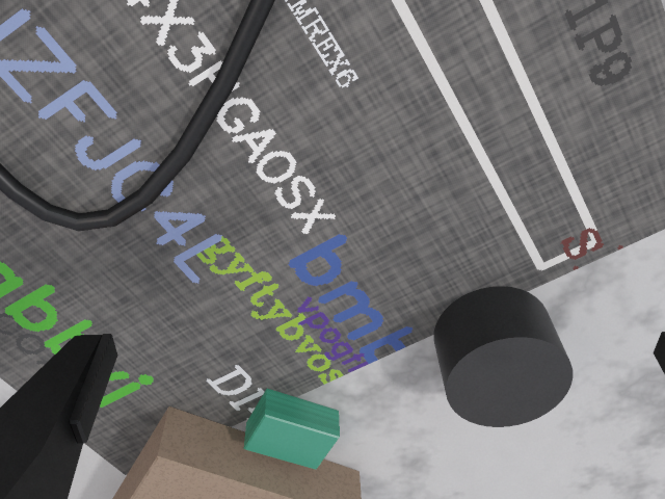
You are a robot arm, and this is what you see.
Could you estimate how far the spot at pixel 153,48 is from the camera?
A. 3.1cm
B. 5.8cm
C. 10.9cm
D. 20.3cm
D.
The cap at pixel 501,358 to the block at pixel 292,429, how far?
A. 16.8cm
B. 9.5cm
B.
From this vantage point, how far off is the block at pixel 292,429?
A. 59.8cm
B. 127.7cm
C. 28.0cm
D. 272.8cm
C.
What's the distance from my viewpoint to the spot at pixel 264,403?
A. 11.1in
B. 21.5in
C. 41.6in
A.
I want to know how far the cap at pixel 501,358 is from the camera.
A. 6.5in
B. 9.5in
B.
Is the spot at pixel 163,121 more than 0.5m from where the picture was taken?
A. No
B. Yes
A.
